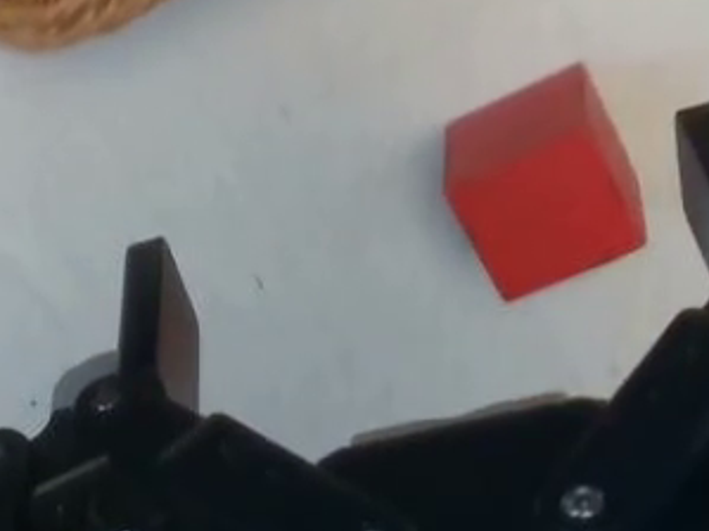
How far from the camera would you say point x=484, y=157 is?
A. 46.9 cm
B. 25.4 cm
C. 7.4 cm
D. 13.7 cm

A

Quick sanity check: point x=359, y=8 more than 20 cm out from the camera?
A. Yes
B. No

A

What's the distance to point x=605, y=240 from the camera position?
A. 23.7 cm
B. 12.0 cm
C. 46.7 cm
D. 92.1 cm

C

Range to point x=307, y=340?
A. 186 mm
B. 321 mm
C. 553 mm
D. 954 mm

C

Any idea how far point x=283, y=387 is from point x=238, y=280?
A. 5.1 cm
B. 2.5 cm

A

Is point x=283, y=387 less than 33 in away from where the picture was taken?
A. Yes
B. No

A

